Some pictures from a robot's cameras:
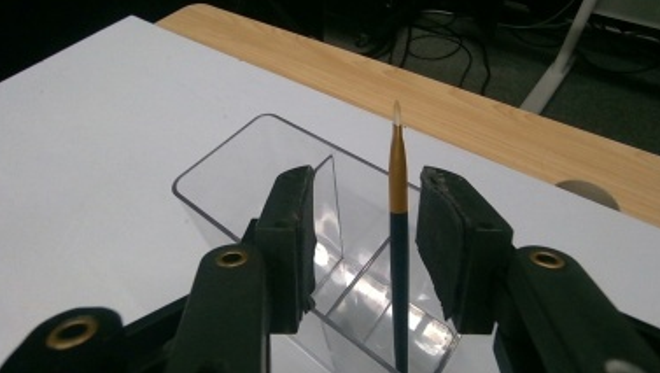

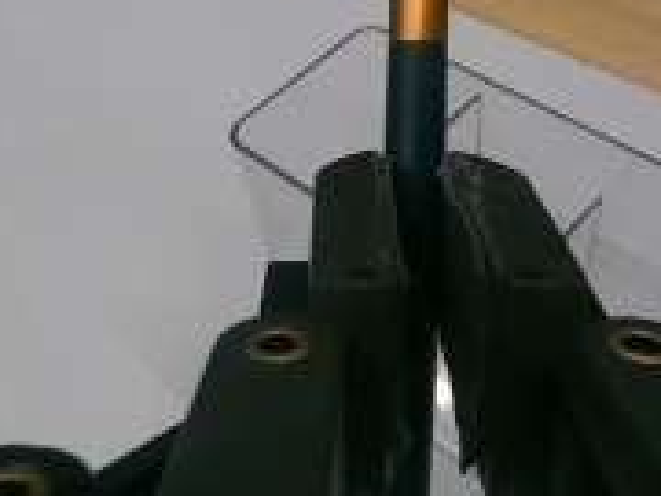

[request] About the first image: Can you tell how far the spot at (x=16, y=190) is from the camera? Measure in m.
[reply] About 0.312 meters
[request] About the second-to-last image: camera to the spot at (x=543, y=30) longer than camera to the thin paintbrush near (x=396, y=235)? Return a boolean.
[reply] True
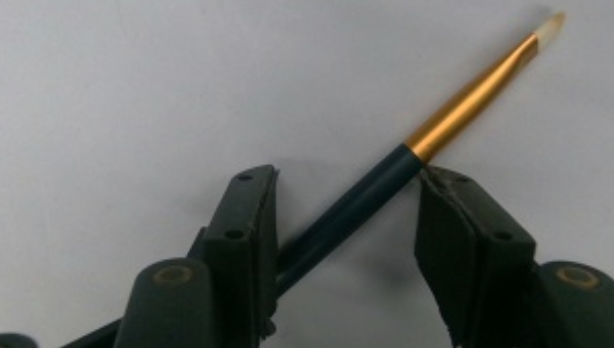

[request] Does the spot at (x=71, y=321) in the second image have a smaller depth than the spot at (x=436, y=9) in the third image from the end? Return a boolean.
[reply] True
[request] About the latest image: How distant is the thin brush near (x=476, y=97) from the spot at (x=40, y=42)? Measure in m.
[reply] About 0.101 meters
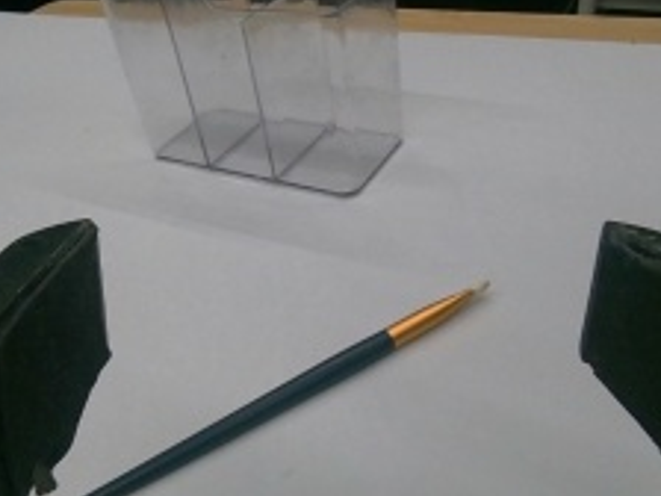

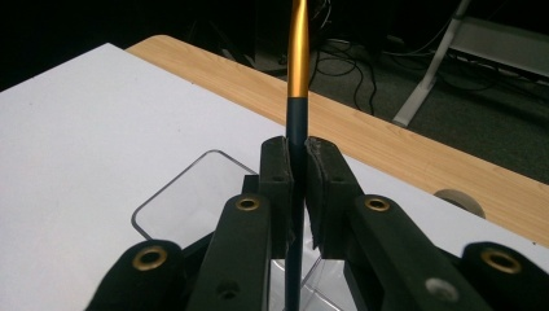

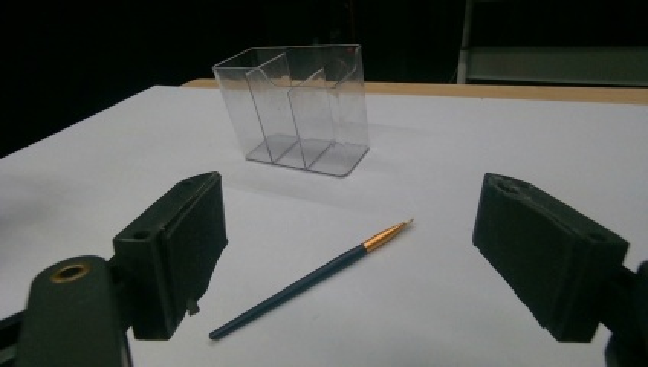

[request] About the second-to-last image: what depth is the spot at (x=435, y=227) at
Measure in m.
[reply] About 0.242 meters
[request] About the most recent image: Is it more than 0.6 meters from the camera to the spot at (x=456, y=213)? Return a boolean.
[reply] False
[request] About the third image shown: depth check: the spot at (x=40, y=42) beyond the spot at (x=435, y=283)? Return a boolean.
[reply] True
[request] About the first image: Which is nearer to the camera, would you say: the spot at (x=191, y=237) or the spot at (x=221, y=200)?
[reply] The spot at (x=221, y=200)
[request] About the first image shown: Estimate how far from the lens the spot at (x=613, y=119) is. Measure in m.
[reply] About 1.331 meters
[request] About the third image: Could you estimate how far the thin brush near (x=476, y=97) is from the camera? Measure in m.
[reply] About 0.101 meters
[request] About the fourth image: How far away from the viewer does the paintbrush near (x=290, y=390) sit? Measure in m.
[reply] About 0.207 meters
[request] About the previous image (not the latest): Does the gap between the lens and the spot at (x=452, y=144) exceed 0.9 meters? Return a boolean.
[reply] True
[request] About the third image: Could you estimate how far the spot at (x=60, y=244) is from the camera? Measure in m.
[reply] About 0.110 meters
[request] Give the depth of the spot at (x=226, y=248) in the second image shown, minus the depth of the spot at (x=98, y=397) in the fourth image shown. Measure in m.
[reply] 0.105 meters
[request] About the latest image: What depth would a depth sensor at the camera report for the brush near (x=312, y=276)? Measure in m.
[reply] About 0.214 meters
